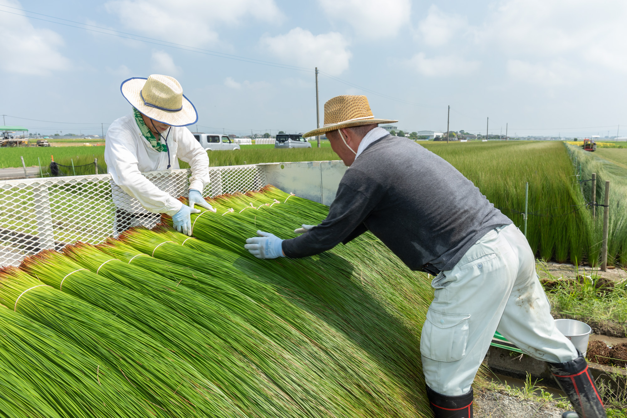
What's the distance to the wide-brim straw hat @ 346,114 from the camera position?
1.81 m
Which of the green patterned neck cloth or the bundle of green rush grass @ 260,309 is the shorter distance from the camera?
the bundle of green rush grass
How long is the wide-brim straw hat @ 346,114 in reality?
0.42 m
How wide should I open the fingers to get around the blue rubber glove @ 264,245?
0.12 m
